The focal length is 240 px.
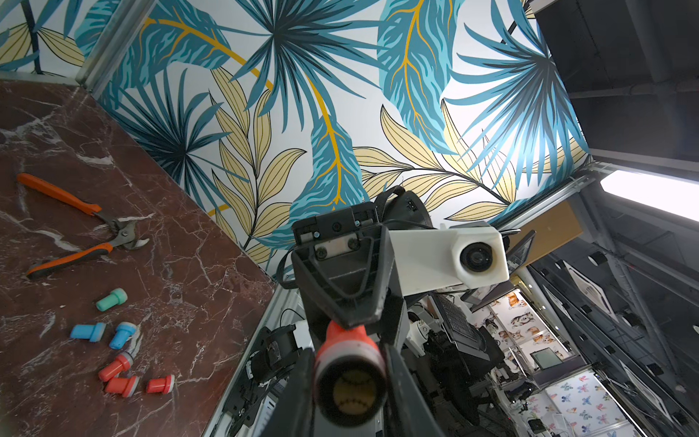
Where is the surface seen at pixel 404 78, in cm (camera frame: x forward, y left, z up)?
(62.1, -14.1, 33.1)

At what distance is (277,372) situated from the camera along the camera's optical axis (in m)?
0.518

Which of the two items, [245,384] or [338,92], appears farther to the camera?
[338,92]

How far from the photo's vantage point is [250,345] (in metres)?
0.605

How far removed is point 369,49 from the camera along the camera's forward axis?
606 millimetres

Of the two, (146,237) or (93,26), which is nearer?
(146,237)

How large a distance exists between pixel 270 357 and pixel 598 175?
89.4cm

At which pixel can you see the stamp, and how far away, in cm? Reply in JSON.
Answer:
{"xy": [350, 363], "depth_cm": 7.7}

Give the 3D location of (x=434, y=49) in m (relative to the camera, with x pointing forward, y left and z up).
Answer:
(0.597, -0.207, 0.383)

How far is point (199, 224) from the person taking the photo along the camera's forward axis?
2.246ft

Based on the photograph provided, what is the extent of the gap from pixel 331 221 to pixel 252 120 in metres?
0.623

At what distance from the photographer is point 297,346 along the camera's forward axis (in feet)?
1.696

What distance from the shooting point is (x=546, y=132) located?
643 millimetres

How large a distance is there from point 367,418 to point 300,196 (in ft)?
2.313

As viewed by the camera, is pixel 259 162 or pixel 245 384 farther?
pixel 259 162

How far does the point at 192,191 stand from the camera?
772 mm

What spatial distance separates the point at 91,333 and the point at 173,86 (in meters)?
0.588

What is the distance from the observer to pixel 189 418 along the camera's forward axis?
429mm
